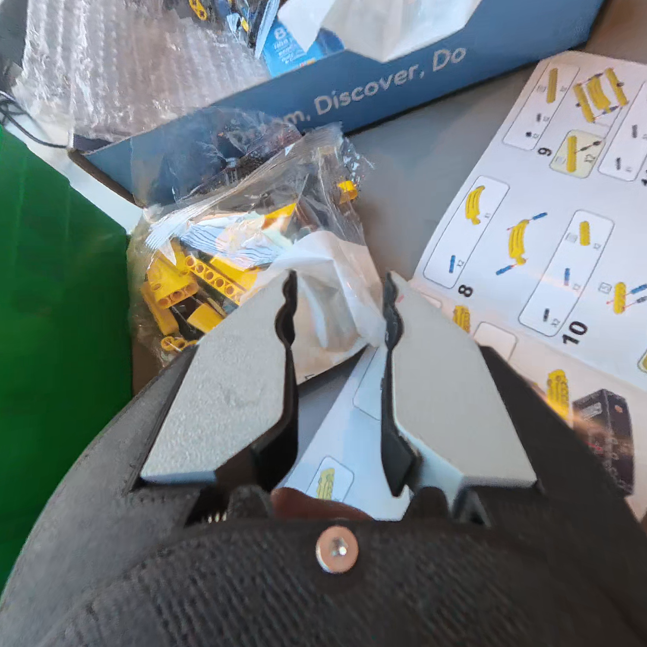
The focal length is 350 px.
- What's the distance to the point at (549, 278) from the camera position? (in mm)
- It's roughly 164 millimeters from the lens.
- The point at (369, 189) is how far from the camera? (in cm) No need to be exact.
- Depth: 22 centimeters.
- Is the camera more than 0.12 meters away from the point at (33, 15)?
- yes
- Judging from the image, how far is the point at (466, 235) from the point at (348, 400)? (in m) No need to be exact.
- It comes to 0.11 meters.
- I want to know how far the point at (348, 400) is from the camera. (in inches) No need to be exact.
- Roughly 7 inches from the viewpoint.
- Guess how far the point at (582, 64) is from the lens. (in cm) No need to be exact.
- It's about 20 centimeters away.
